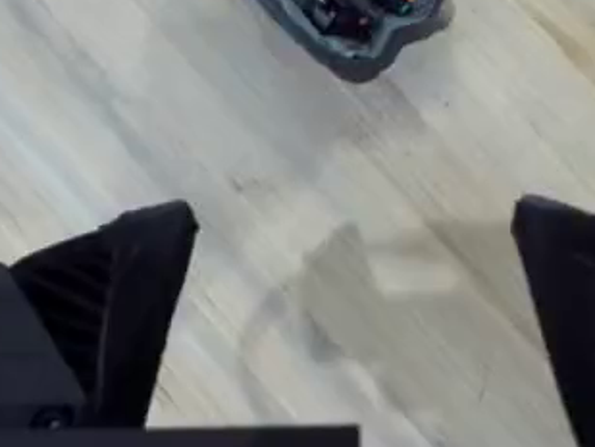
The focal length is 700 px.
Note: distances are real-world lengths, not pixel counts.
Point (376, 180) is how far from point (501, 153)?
It comes to 8.0 cm.

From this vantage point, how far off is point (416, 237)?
Approximately 44.2 cm.

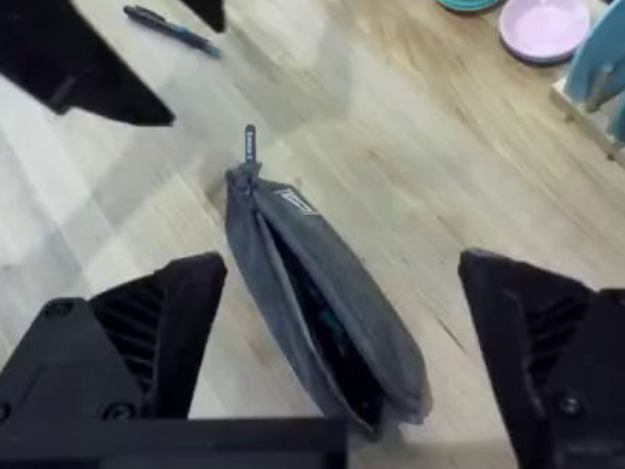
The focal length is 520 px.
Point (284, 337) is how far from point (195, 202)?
It comes to 17.7 cm.

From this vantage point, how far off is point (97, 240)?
Approximately 51.6 cm.

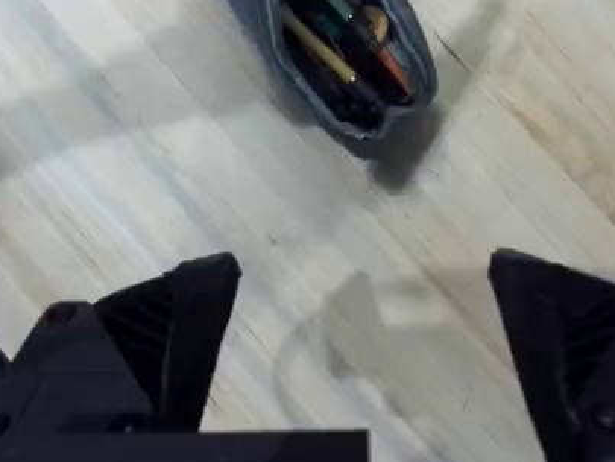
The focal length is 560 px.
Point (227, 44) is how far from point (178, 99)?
It comes to 6.1 cm.

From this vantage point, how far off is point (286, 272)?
Approximately 45.7 cm.

